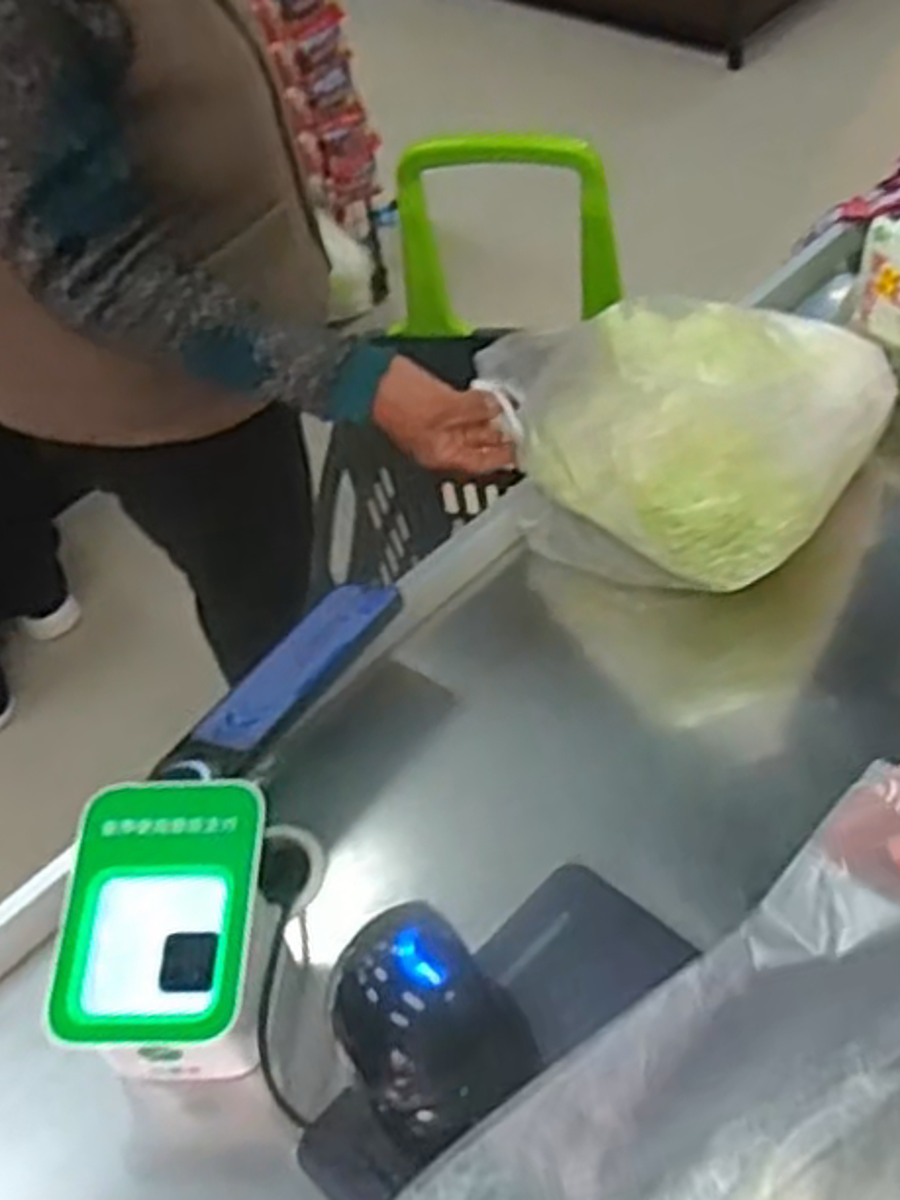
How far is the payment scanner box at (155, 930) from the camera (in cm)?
69.6
